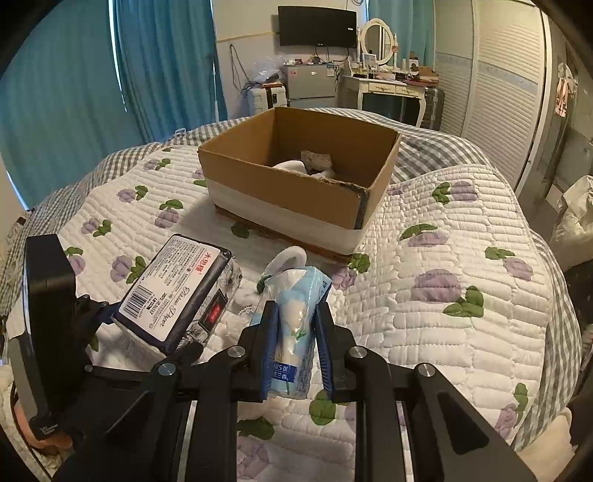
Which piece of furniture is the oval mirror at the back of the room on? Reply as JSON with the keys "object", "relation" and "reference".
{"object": "oval mirror", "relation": "on", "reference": "white dressing table"}
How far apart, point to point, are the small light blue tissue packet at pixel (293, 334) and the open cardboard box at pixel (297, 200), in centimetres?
roughly 15.1 cm
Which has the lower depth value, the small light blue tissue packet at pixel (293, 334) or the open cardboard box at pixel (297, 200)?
That would be the small light blue tissue packet.
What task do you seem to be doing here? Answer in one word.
Packing
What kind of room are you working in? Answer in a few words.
A bedroom
